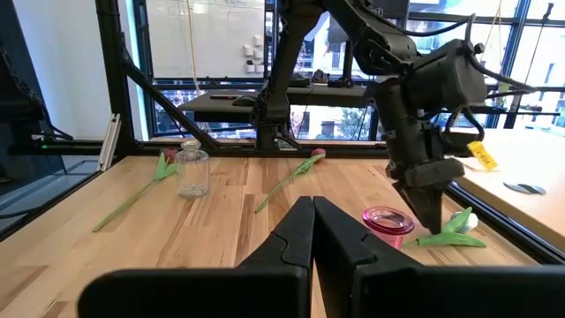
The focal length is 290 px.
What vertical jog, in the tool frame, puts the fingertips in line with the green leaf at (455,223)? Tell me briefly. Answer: Move the gripper 7.2 in down.
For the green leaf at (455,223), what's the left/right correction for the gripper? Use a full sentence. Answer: Compared with the fingertips, the green leaf at (455,223) sits off to the side by 9.4 in to the right.
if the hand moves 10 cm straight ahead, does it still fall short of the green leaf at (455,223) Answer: yes
